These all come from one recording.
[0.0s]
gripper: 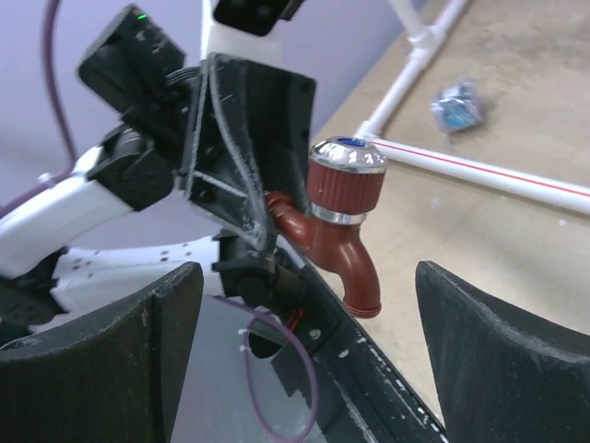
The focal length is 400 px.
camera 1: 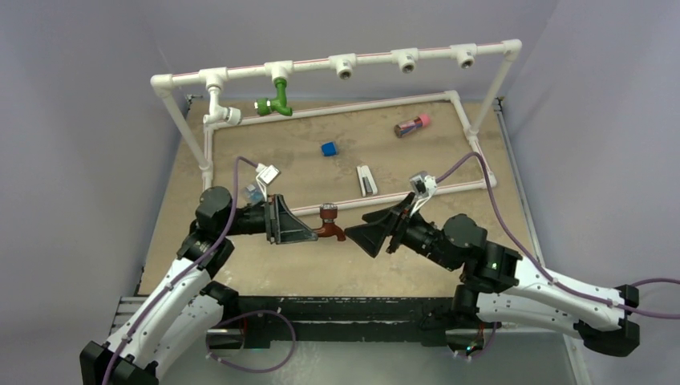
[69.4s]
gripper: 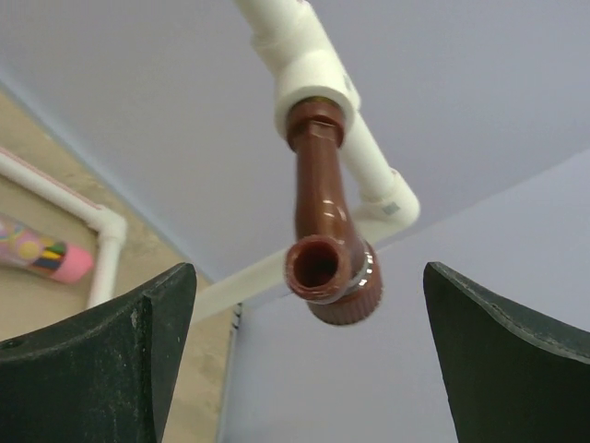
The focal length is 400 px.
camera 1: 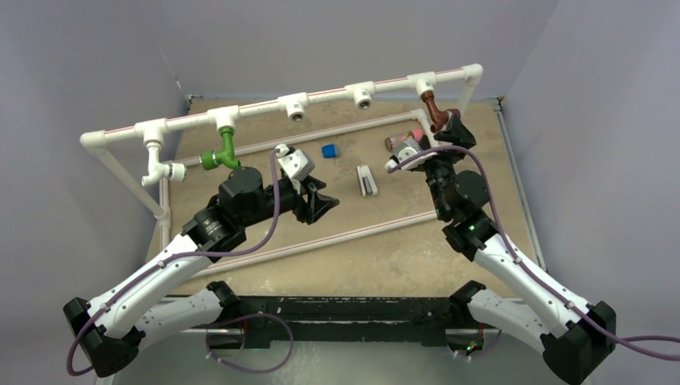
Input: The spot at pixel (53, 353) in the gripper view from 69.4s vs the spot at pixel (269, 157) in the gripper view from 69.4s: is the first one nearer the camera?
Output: yes
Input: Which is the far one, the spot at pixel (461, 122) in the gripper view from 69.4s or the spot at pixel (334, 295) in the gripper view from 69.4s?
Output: The spot at pixel (461, 122) in the gripper view from 69.4s.
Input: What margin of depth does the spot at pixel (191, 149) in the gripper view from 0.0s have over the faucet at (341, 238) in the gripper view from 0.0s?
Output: The gap is 6.9 centimeters.
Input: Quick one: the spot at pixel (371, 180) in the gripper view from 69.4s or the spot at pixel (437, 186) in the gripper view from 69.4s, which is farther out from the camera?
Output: The spot at pixel (437, 186) in the gripper view from 69.4s is the more distant one.
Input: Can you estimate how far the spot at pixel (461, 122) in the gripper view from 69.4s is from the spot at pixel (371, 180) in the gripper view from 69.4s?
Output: About 39.2 centimeters apart.
